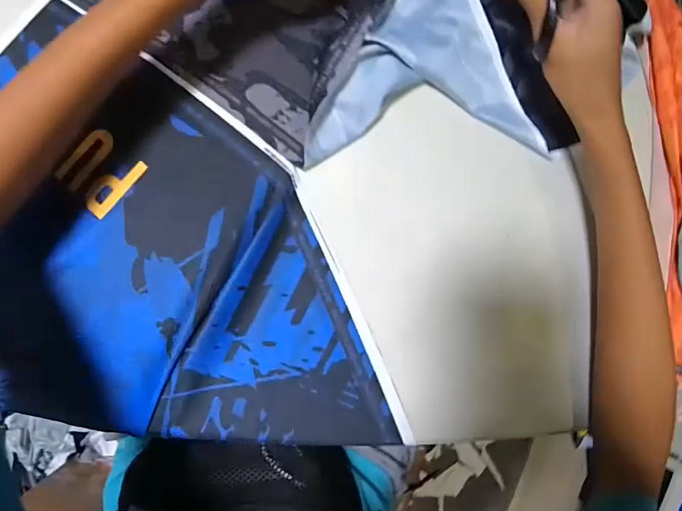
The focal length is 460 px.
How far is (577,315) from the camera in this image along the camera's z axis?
32.4 centimetres

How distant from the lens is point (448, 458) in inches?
41.55

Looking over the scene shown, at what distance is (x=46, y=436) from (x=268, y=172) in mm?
952

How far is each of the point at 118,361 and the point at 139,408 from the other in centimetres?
3.5

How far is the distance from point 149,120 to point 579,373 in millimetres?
375

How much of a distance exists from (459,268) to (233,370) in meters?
0.17

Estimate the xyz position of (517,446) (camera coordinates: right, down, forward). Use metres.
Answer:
(0.495, 0.479, 1.080)

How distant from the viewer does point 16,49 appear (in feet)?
0.92

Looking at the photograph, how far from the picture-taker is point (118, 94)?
0.29 m

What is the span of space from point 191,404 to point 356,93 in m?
0.24

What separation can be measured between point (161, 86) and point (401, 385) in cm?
26.8

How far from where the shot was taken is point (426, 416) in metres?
0.30

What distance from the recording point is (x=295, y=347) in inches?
11.65

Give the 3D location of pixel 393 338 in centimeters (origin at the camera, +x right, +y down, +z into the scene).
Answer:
(3.6, 5.4, 30.4)

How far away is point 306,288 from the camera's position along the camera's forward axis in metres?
0.30

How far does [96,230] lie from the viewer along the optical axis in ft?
0.94

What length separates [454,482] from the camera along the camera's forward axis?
3.501 feet

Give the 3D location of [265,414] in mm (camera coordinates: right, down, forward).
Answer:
(-47, 105, 291)
